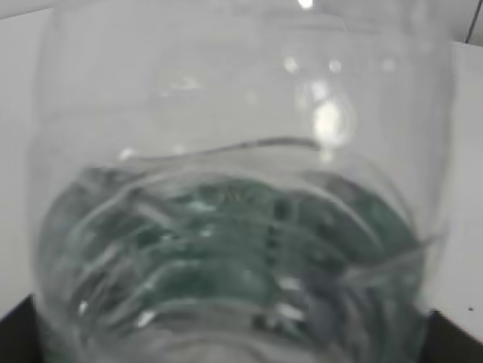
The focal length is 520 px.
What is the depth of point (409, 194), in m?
0.306
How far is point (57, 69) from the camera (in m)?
0.394
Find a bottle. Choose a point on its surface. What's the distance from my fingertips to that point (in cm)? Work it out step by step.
Where the fingertips would meet: at (218, 288), depth ≈ 12.0 cm
Bottle: at (240, 150), depth ≈ 31.7 cm
Ahead = object depth − fingertip depth = 31.7 − 12.0 = 19.7 cm
Right of the fingertips ≈ 1.8 cm
Down from the fingertips ≈ -2.5 cm
Total distance = √(ahead² + right² + down²) = √(19.7² + 1.8² + (-2.5)²) = 19.9 cm
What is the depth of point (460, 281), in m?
0.230
